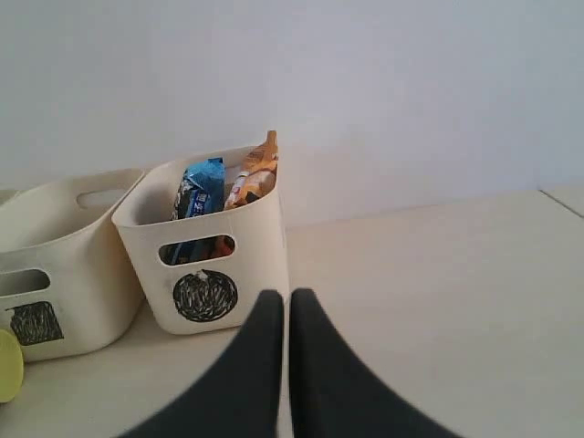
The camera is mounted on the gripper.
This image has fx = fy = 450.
### Which is the closer of the two, the spot at (99, 356) or the spot at (243, 362)?
A) the spot at (243, 362)
B) the spot at (99, 356)
A) the spot at (243, 362)

### Is the spot at (75, 222) out past 1000mm from the camera?
A) No
B) Yes
A) No

### Give me the depth of the spot at (318, 228).
A) 698mm
B) 2416mm
C) 1299mm
A) 698mm

### Camera distance of the spot at (557, 75)?
A) 623mm
B) 1216mm
A) 623mm

